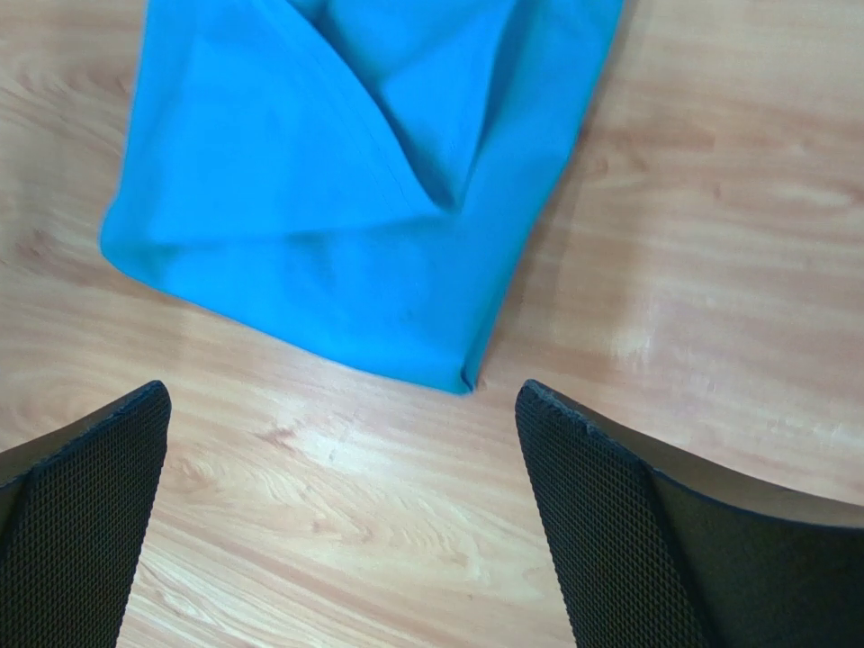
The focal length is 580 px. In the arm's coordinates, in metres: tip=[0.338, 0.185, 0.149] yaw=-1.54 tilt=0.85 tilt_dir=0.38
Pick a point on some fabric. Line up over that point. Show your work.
Fabric: pixel (353, 131)
Going straight down, the gripper lands at: (436, 341)
Error right in the picture ≈ -0.038 m
Error up in the picture ≈ 0.089 m
Picture right, in the arm's axes = (cos(yaw), sin(yaw)) = (cos(-1.54), sin(-1.54)) = (0.031, -1.000)
Picture up, in the arm's axes = (-sin(yaw), cos(yaw)) = (1.000, 0.031)
Move = error right × picture right + error up × picture up = -0.038 × (0.031, -1.000) + 0.089 × (1.000, 0.031) = (0.088, 0.041) m
New position = tip + move = (0.338, 0.185) + (0.088, 0.041) = (0.426, 0.226) m
Length of the move = √(0.088² + 0.041²) = 0.097 m
Already lined up (within 0.02 m)? 0.097 ≥ 0.02, so no
